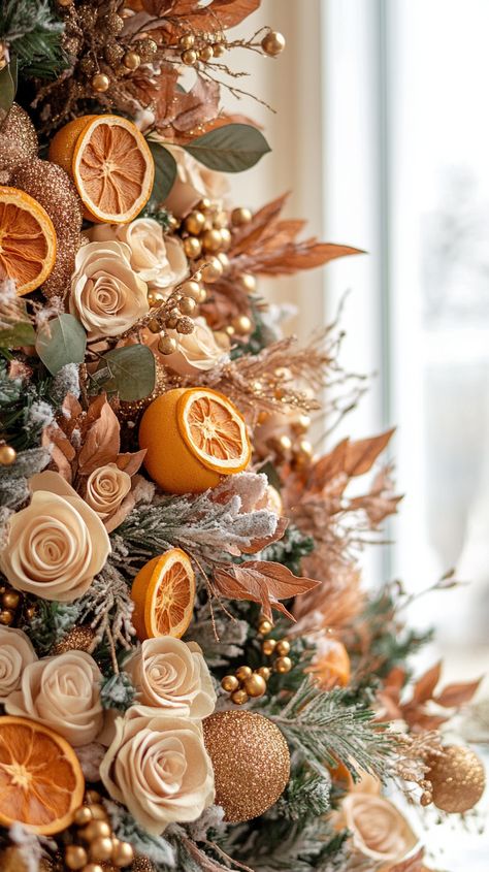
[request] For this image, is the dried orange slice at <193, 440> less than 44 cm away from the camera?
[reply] no
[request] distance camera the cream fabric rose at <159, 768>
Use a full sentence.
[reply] By my estimate, the cream fabric rose at <159, 768> is 85.4 cm from the camera.
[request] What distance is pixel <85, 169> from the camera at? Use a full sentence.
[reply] From the viewpoint of this photo, pixel <85, 169> is 94.2 cm away.
